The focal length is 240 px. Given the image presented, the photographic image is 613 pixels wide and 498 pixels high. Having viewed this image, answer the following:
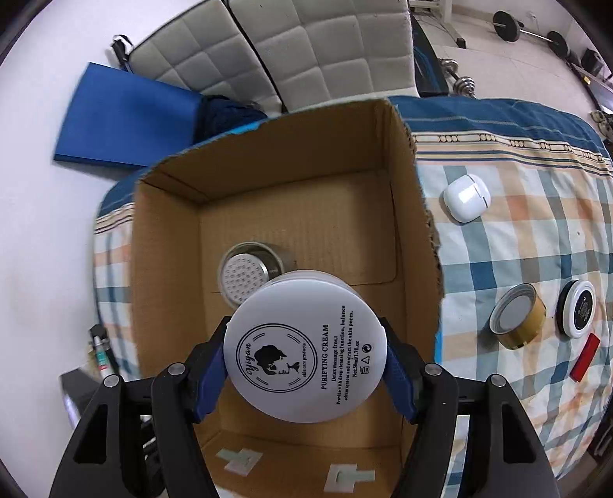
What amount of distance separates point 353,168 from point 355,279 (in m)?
0.120

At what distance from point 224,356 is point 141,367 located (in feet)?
0.574

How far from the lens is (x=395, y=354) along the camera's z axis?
83 mm

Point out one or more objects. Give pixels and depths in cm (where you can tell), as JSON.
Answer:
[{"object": "open cardboard box", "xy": [417, 235], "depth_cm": 15.4}, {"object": "white earbud case", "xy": [467, 197], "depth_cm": 20.7}, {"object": "black-and-white round jar", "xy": [579, 313]}, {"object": "white cream jar", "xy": [305, 347], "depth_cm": 8.6}, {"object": "plaid cloth", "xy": [540, 267]}, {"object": "perforated lid", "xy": [249, 276], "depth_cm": 21.3}]

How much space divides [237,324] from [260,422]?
0.843ft

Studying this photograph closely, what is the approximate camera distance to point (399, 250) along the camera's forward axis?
0.235 meters

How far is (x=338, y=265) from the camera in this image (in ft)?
0.823

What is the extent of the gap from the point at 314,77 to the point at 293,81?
0.058 meters

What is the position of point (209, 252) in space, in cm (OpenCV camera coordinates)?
(-12.5, 0.4, 29.4)

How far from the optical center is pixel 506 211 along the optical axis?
0.204 m

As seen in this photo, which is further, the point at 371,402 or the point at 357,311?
the point at 371,402

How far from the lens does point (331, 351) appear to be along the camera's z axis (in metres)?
0.086

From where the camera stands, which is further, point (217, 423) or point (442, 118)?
point (217, 423)

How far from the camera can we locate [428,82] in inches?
33.68

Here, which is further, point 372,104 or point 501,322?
point 501,322

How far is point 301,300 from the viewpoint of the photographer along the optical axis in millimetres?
87

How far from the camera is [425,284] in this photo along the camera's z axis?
145 millimetres

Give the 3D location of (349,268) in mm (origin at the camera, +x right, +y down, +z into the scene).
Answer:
(45, 20, 247)
